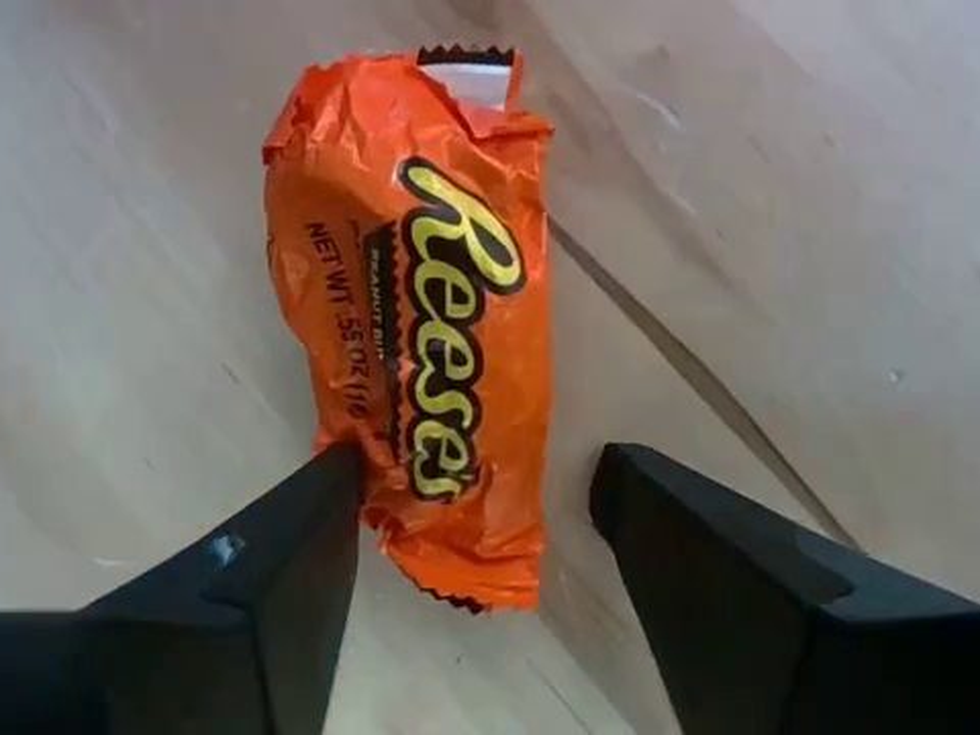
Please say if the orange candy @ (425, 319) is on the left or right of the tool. left
